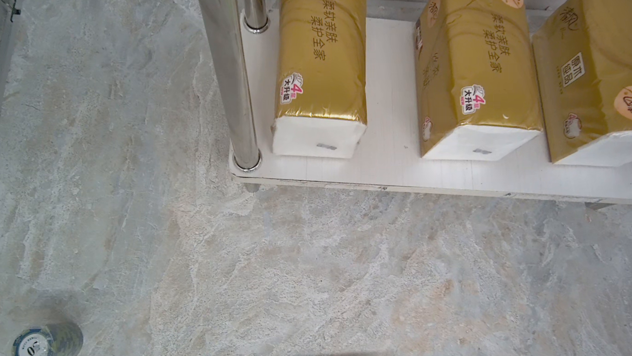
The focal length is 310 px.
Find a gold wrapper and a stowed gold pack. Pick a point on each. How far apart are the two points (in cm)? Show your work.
Gold wrapper: at (606, 73), depth ≈ 28.5 cm
Stowed gold pack: at (321, 77), depth ≈ 25.9 cm
Offset in the image plane ≈ 26.5 cm
Depth offset = 28.5 - 25.9 = 2.6 cm
Distance = √(offset in the image plane² + depth offset²) = √(26.5² + 2.6²) = 26.6 cm
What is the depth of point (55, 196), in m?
0.362
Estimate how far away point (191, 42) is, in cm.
41.6
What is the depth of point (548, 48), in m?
0.340
